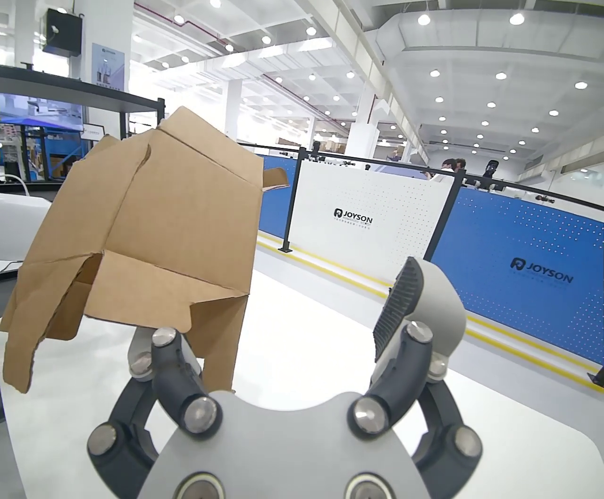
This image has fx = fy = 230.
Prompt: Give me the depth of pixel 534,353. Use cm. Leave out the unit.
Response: 152.8

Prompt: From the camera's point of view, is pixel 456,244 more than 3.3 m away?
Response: no

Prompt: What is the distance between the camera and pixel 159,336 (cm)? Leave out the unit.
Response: 8.1

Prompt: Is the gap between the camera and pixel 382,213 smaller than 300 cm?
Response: yes

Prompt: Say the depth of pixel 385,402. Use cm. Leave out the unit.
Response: 6.1

